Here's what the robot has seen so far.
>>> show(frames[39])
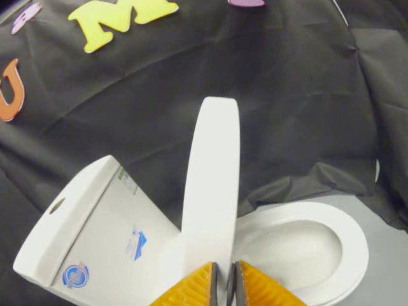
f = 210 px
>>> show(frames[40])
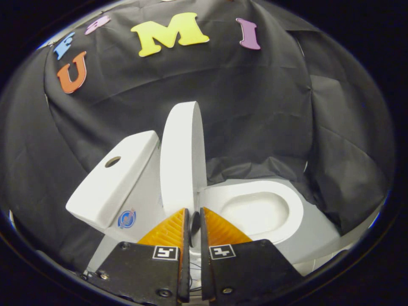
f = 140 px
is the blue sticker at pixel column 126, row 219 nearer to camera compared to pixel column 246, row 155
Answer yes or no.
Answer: Yes
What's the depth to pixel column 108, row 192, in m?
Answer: Pixel column 108, row 192 sits about 0.173 metres away.
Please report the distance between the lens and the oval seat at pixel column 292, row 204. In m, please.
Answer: Maybe 0.415 metres.
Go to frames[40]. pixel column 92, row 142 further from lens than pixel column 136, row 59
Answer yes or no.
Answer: Yes
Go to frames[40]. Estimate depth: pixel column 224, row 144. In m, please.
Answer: 1.007 metres.
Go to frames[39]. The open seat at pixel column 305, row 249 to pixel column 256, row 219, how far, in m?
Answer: That's roughly 0.178 metres.
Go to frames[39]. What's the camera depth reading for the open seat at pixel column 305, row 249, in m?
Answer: 0.457 metres or so.
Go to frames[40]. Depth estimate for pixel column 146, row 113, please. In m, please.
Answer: Its depth is about 0.763 metres.
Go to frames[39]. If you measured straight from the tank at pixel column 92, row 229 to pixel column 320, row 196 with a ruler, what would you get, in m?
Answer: Looks like 1.059 metres.
